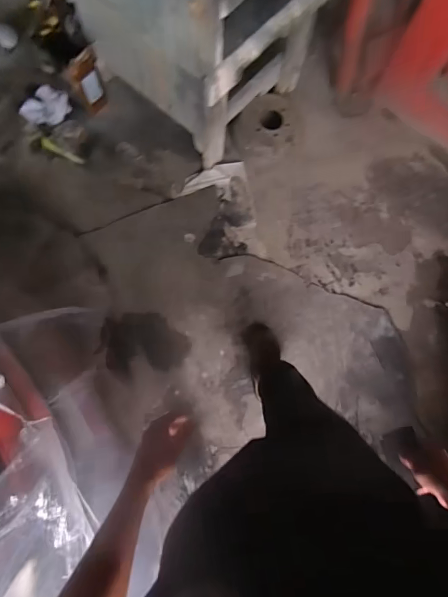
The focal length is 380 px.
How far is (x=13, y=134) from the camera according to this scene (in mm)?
1522

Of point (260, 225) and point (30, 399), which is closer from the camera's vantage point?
point (30, 399)

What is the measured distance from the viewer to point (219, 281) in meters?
1.47

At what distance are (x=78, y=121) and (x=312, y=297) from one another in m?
1.16

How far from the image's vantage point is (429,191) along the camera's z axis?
5.290 ft

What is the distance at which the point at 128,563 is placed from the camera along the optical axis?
1.556 ft

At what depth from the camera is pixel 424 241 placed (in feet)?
4.93

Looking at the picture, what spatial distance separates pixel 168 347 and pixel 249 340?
0.985 ft

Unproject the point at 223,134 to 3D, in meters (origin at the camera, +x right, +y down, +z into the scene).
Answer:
(-0.003, -0.608, 1.430)

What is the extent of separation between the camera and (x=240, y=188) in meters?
1.54

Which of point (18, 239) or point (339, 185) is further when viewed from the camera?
point (339, 185)

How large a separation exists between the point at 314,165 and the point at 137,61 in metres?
0.79

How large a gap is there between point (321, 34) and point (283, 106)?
1.489 ft

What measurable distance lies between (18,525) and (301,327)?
1049 millimetres

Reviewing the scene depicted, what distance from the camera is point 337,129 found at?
1.57m

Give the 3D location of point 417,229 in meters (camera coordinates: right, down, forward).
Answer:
(0.763, -0.274, 1.519)

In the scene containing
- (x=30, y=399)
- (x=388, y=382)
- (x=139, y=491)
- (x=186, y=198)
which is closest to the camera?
(x=139, y=491)

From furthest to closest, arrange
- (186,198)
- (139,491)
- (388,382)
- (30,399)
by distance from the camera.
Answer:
(186,198), (388,382), (30,399), (139,491)

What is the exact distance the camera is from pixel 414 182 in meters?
1.61

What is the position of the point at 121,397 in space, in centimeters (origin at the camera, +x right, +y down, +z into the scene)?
(-35.2, 34.0, 131.4)

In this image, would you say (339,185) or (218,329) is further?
(339,185)

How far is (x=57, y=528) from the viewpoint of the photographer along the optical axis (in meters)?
0.61

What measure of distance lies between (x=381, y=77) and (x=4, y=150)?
1.50 metres
